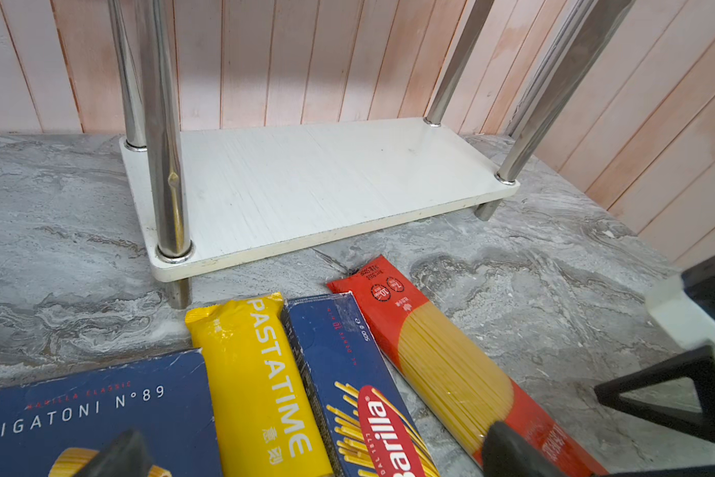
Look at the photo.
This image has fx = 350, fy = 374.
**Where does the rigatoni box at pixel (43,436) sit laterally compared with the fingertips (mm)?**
It's 141 mm left.

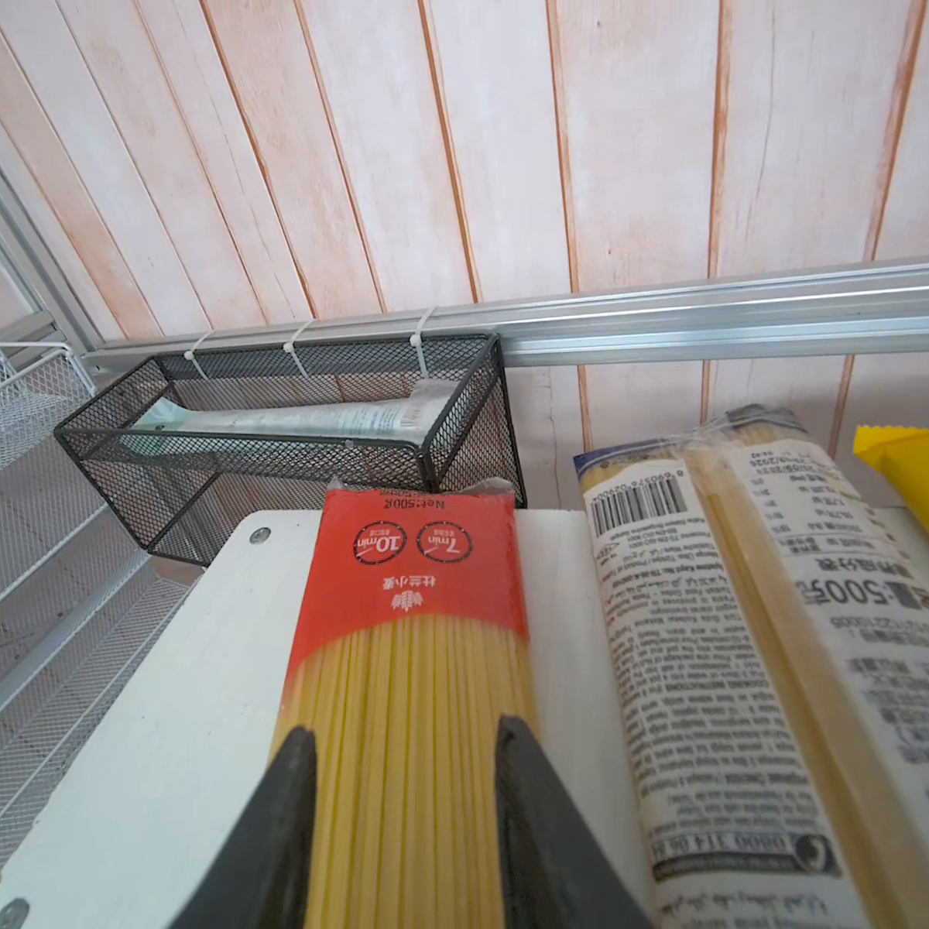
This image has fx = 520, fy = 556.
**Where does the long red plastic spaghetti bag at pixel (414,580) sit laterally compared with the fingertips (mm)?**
It's 8 mm right.

